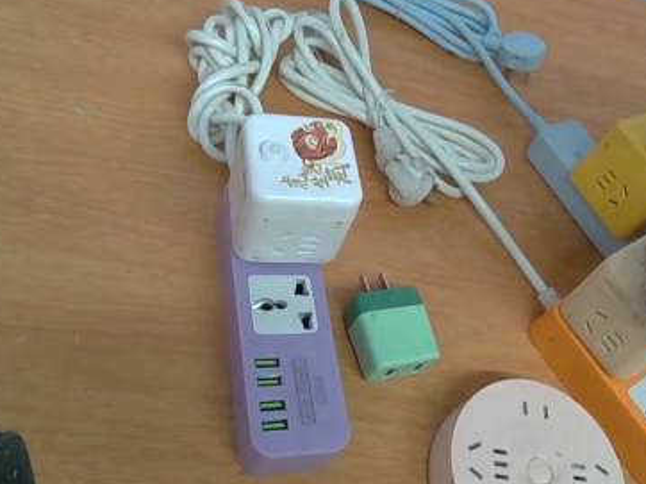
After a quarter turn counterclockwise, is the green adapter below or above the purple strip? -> above
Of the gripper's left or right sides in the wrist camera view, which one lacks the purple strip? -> right
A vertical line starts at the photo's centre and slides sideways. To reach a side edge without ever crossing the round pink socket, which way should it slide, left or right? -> left
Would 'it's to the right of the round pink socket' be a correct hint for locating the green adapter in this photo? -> no
